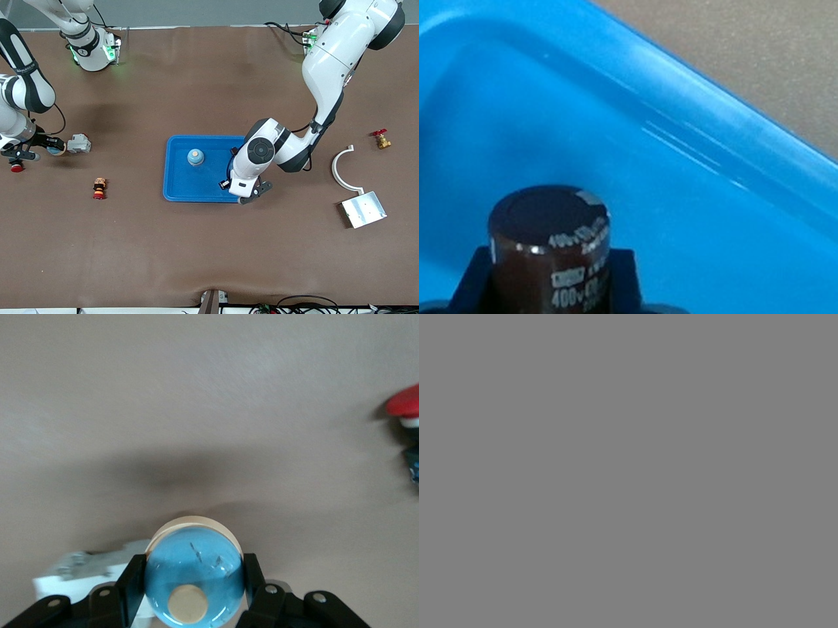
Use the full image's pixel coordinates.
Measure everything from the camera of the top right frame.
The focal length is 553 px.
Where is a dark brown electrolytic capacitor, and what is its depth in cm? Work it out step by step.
Pixel: (550, 262)
Edge pixels: (496, 293), (608, 293)
Size in the image = 608 - 496 = 112 px
Actual size: about 2.7 cm
Distance = focal length * actual size / size in the image = 553 * 2.7 / 112 = 13.3 cm
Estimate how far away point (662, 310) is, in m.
0.127
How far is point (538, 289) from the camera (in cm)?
12.5
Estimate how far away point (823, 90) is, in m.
0.177
